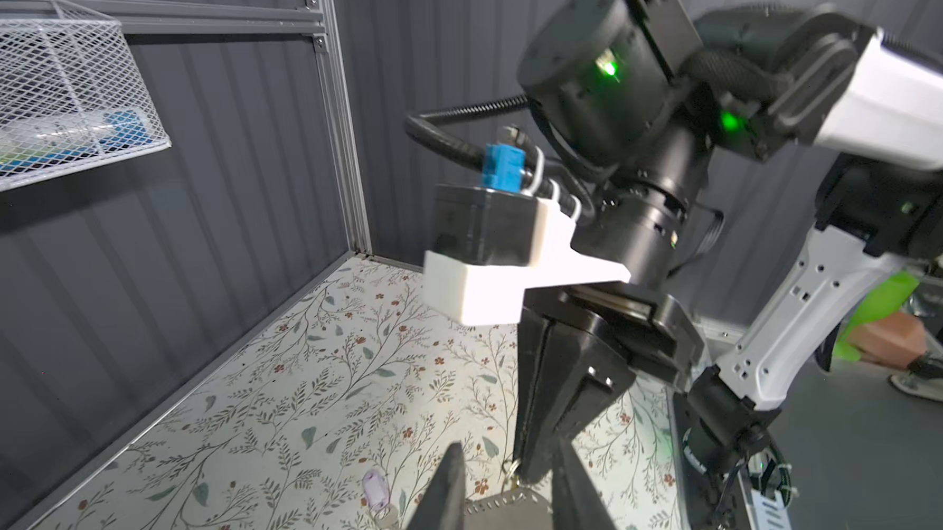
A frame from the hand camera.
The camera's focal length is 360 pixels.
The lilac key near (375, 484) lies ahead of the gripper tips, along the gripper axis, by 21.5 centimetres.
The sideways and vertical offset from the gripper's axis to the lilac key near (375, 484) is 16.5 centimetres left and 35.4 centimetres down.
